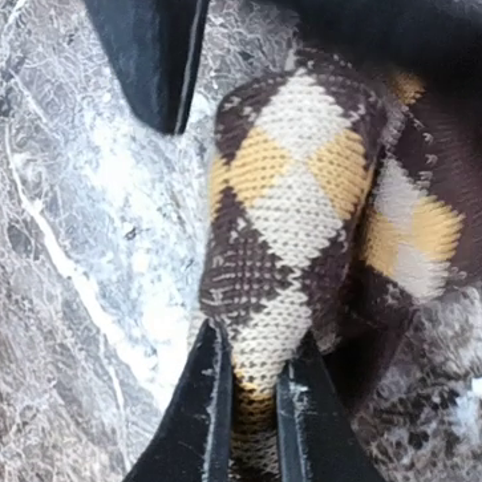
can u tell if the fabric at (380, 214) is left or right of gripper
right
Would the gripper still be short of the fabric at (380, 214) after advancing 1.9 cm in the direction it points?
yes
